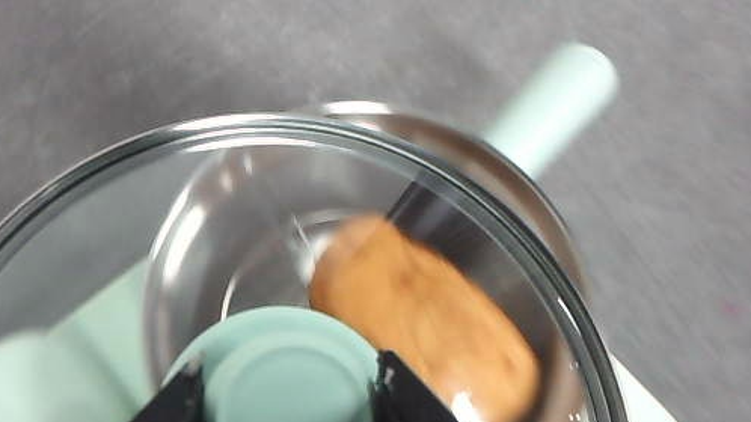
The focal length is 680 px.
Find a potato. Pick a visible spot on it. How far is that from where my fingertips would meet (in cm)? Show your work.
Where the fingertips would meet: pixel (295, 380), depth ≈ 12.3 cm
Potato: pixel (427, 324), depth ≈ 17.6 cm
Forward = object depth − fingertip depth = 17.6 − 12.3 = 5.3 cm
Right of the fingertips ≈ 3.4 cm
Down from the fingertips ≈ -0.2 cm
Total distance = √(forward² + right² + down²) = √(5.3² + 3.4² + (-0.2)²) = 6.3 cm
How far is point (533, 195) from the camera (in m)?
0.23
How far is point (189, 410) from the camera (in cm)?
10.2
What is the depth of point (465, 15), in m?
0.45
